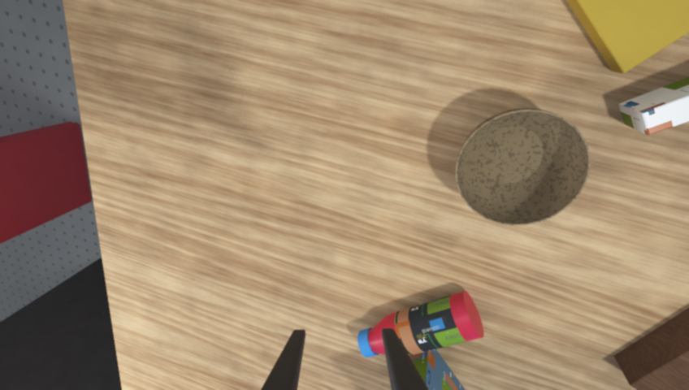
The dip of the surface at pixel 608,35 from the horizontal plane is 0°.
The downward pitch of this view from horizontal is 62°.
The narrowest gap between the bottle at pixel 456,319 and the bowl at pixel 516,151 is 0.098 meters.
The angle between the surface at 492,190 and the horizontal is 48°.
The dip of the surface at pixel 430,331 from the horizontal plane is 27°.
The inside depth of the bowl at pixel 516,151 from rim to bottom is 0.041 meters.
